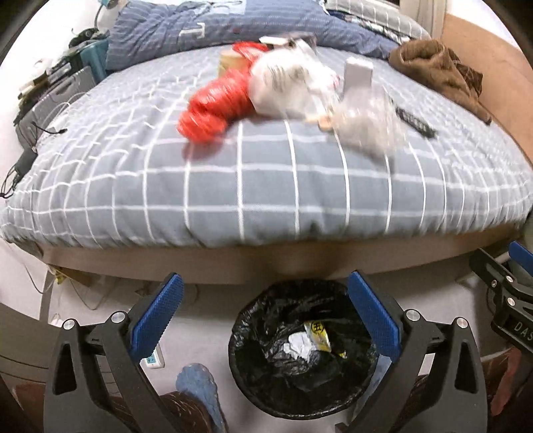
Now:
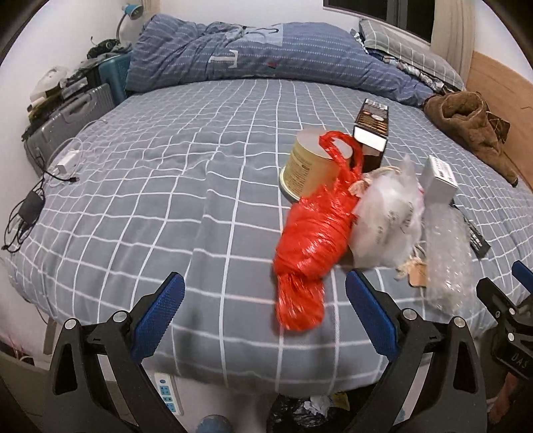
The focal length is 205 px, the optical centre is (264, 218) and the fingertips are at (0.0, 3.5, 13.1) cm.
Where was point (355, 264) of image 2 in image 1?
[258, 111]
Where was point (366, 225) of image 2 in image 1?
[257, 77]
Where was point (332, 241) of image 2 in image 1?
[230, 89]
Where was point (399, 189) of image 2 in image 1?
[290, 57]
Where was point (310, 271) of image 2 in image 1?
[211, 106]
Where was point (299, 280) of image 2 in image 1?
[203, 112]
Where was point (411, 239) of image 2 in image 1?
[319, 101]
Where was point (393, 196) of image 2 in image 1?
[283, 59]
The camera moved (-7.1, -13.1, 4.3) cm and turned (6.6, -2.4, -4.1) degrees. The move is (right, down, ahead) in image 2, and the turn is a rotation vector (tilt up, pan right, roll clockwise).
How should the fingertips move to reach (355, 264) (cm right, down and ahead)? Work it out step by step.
Match in image 1: (258, 111)
Lens distortion: too large to triangulate
Estimated depth ≈ 16.4 cm
Right of the camera ≈ 8.0 cm
Down from the camera ≈ 4.0 cm
From the fingertips = (right, down, depth) - fingertips = (8.0, 4.0, 16.4) - (0.0, 3.5, 13.1) = (8.0, 0.5, 3.3) cm
Would closing now pinch that exact spot? no
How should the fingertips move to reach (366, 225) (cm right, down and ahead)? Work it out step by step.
Match in image 1: (257, 77)
Lens distortion: too large to triangulate
Estimated depth ≈ 14.8 cm
Right of the camera ≈ 8.0 cm
Down from the camera ≈ 0.6 cm
From the fingertips = (right, down, depth) - fingertips = (8.0, 0.6, 14.8) - (0.0, 3.5, 13.1) = (8.0, -2.9, 1.7) cm
Would closing now pinch that exact spot? no
